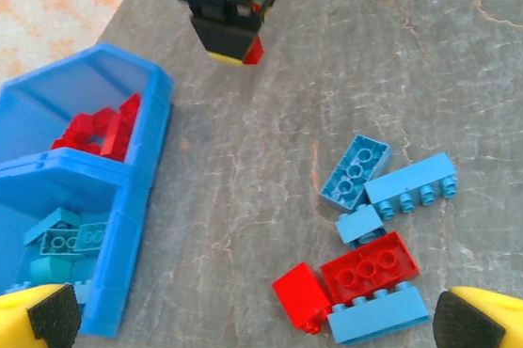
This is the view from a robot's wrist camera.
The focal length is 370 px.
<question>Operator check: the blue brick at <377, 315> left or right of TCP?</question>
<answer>right</answer>
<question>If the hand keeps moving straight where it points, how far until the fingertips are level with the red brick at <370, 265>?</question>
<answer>around 14.6 centimetres</answer>
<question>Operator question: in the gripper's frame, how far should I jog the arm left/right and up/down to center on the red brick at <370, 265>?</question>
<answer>right: 8.4 centimetres / down: 11.4 centimetres</answer>
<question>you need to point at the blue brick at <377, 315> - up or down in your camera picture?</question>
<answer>down</answer>
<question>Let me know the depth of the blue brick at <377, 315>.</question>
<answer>around 24.5 centimetres</answer>
